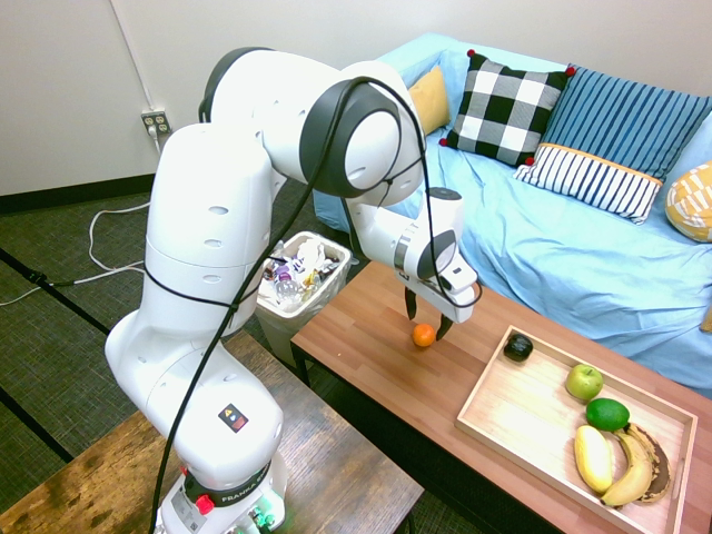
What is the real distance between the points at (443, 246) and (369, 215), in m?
0.136
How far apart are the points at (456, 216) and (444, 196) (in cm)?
4.3
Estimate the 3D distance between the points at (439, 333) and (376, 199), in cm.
46.0
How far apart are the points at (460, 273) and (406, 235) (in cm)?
16.3
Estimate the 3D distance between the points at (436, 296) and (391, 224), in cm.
21.4
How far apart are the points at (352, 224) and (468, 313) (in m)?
0.304
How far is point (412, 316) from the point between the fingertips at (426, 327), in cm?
4.2
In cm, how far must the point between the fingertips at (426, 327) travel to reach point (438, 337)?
5.0
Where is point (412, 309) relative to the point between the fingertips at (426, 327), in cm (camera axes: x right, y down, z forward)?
-3.3, -4.1, 0.1
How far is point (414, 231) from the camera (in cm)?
75.2
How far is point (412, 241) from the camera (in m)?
0.744
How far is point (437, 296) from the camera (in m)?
0.901
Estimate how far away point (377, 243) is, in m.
0.777
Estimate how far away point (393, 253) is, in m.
0.764
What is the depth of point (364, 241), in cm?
79.0
